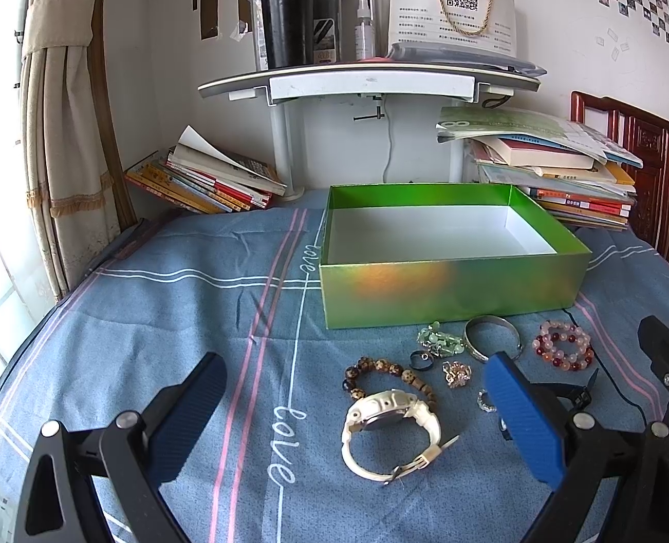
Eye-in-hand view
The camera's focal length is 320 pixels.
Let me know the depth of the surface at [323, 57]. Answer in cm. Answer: Somewhere near 40.7 centimeters.
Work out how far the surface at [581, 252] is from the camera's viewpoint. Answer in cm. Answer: I'd say 24.1 centimeters.
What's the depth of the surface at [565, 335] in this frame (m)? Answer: The depth is 0.246 meters.
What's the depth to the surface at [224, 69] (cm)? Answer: I'd estimate 54.0 centimeters.
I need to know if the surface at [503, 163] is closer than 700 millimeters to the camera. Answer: Yes.
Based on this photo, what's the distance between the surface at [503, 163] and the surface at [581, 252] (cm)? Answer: Approximately 22.4 centimeters.
